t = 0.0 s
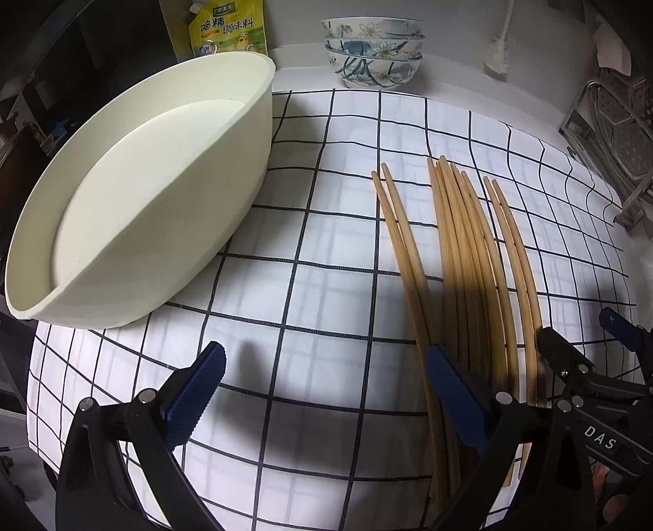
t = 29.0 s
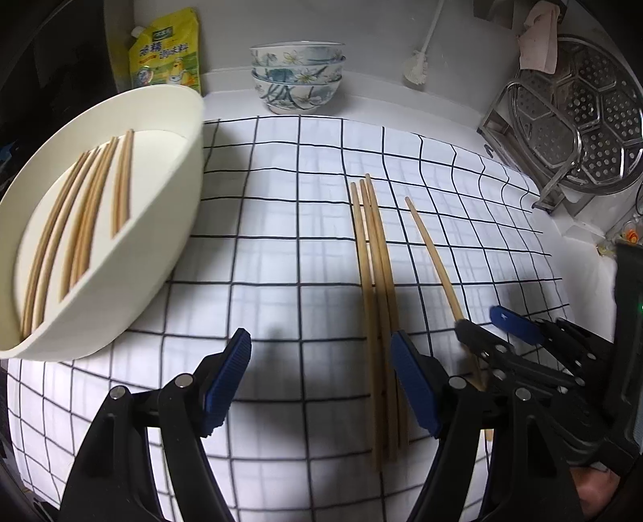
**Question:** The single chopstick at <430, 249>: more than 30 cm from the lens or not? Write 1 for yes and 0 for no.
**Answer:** 0

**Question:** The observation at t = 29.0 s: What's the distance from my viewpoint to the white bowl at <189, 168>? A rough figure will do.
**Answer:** 12 cm

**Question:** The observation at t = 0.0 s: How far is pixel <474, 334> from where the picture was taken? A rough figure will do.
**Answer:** 12 cm

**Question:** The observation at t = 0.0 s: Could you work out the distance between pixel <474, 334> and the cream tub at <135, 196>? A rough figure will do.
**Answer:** 26 cm

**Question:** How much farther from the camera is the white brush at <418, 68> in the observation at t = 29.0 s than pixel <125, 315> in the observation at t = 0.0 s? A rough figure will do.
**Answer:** 18 cm

